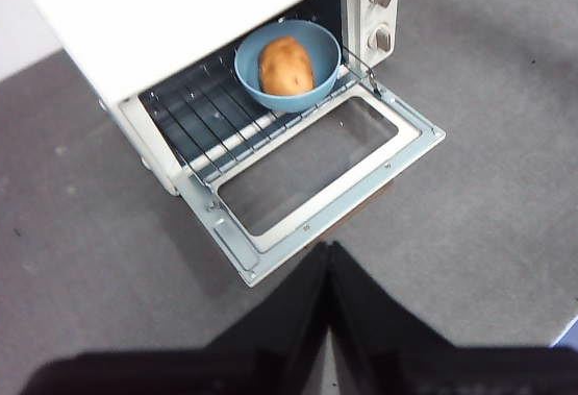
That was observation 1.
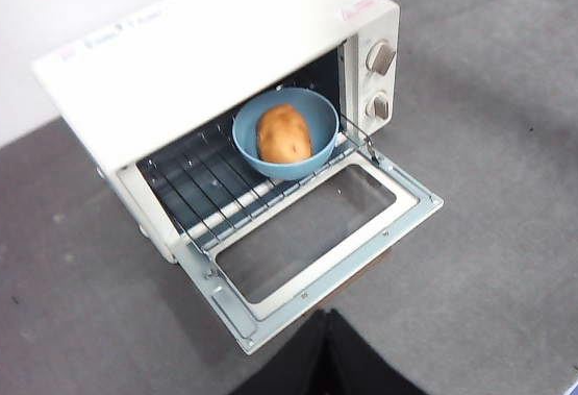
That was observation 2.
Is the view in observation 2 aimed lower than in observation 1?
No

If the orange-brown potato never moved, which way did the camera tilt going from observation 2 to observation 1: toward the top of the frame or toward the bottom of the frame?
Toward the bottom of the frame

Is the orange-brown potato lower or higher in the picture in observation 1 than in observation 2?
Higher

